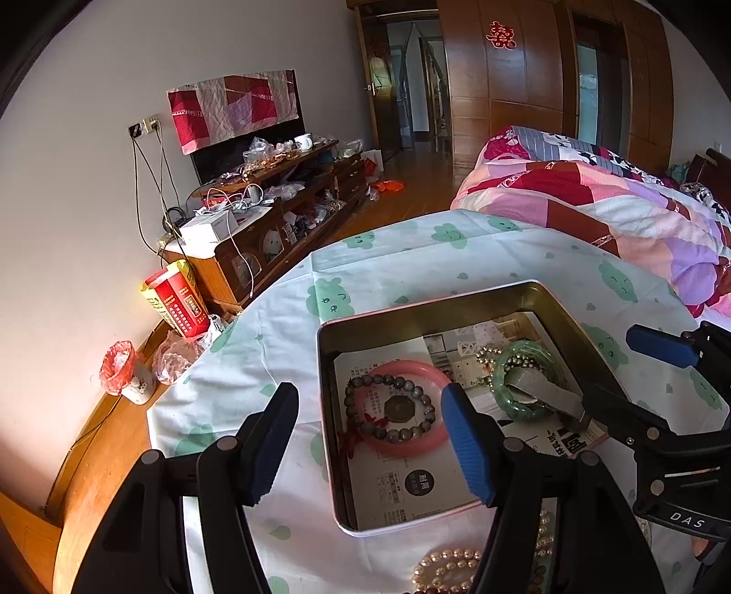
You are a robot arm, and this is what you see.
Input: Check whether the distance from the camera to the bench seen at [457, 256] is below 140 mm. True or false?
Output: false
Input: Give an estimate of the distance between the open doorway seen at [411, 92] and the metal tin seen at [539, 299]. Answer in millimeters.
Output: 5066 mm
Input: How far from the camera would you say the cluttered wooden cabinet seen at [283, 220] is? Answer in millimeters.
Output: 1320 mm
Input: What's the additional depth of the open doorway seen at [411, 92] compared with the metal tin seen at [539, 299]? Answer in millimeters.
Output: 3374 mm
Input: The grey strap seen at [542, 391] and the point at [538, 204]: which of them is farther from the lens?
Output: the point at [538, 204]
Input: Tell me the distance from the viewpoint to the point at [378, 267]. Answer in millimeters.
Output: 317 mm
Input: Check whether the point at [517, 368] lies at a greater depth than the point at [406, 485]. True or false?
Output: true
Input: Which has the larger depth value, the point at [447, 505] or the point at [172, 243]?
Output: the point at [172, 243]
